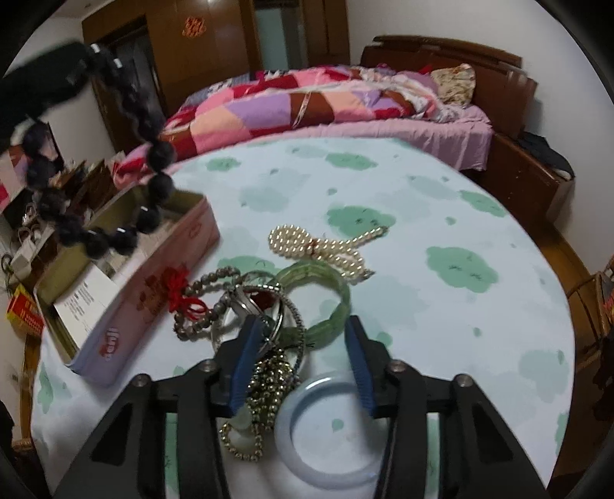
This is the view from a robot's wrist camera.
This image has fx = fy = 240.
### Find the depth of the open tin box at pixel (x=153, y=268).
16 centimetres

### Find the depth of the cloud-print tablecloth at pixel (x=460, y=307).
15 centimetres

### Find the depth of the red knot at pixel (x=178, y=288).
17 centimetres

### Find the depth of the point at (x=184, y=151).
72 centimetres

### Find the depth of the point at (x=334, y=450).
10 centimetres

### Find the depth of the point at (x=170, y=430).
11 centimetres

